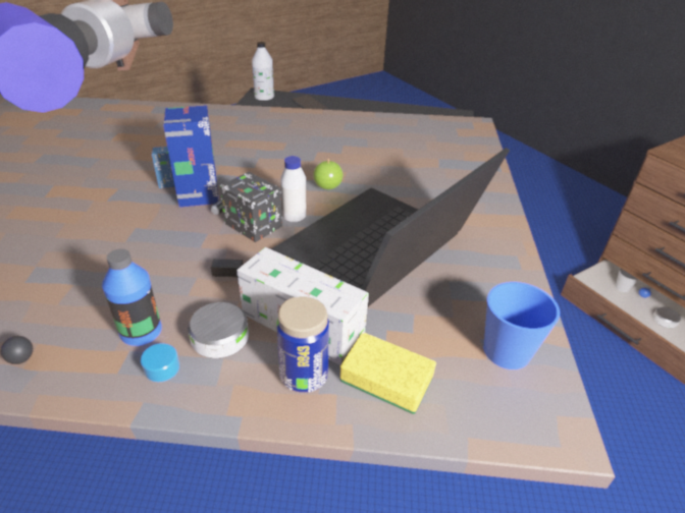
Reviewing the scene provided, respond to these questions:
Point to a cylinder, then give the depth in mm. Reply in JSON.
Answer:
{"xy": [160, 362], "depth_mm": 699}

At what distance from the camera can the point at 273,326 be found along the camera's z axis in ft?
2.564

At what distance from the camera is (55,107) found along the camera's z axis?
1.946ft

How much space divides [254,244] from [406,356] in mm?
372

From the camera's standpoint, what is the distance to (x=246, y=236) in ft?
3.157

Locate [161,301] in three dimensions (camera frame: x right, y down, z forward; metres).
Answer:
(-0.288, 0.072, 0.826)

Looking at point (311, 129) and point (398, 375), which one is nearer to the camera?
point (398, 375)

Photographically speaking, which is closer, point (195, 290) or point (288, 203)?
point (195, 290)

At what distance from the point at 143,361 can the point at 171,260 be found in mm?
250

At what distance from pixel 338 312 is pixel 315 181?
454 millimetres

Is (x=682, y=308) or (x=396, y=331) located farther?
(x=682, y=308)

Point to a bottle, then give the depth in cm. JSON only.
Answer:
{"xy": [130, 299], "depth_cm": 70.0}

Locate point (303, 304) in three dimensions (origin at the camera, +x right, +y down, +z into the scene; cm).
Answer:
(-5.0, 6.1, 65.9)

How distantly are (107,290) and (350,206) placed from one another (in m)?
0.495

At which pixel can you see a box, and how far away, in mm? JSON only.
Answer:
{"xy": [192, 155], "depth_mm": 968}

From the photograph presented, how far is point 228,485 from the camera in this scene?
150.1 centimetres

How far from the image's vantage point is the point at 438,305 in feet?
2.768

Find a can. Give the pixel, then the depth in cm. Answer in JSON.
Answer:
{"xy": [218, 330], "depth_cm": 73.8}

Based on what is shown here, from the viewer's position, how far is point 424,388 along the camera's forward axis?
688mm

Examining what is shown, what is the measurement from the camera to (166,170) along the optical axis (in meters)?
1.061

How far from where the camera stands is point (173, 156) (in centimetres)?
96.1
